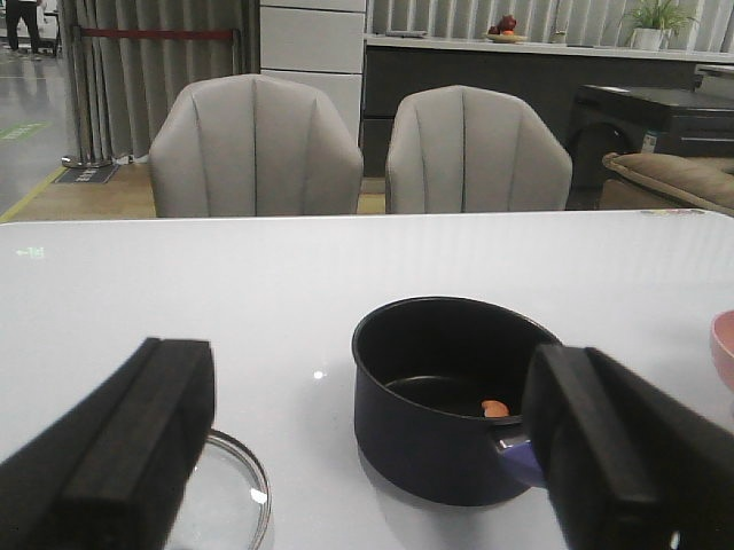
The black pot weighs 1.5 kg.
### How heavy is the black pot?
The black pot weighs 1.5 kg.

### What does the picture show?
It shows a gripper's view of a white table with a black cooking pot on it and padded chairs behind.

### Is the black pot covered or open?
The black pot is open, with nothing covering it.

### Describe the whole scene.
A white table holds a black pot, a round clear item with a metal rim, and something pink at the right edge. Two dark gripper fingers reach in from the bottom of the view. Behind the table are two light padded chairs, a dark counter with a plant on it, and grey curtains.

### Please estimate how far the spot at pixel (235,414) lies from the spot at pixel (130,440). Use meters.
0.429

### Is it the case that the spot at pixel (713,170) is closer to the camera than the spot at pixel (607,102)? (Y/N)
Y

### Now find how far the spot at pixel (713,170) is from the pot at (442,401). Use meters.
1.533

### Is the pot at (442,401) nearer to the point the photo was taken from than the spot at pixel (686,316)? (Y/N)
Y

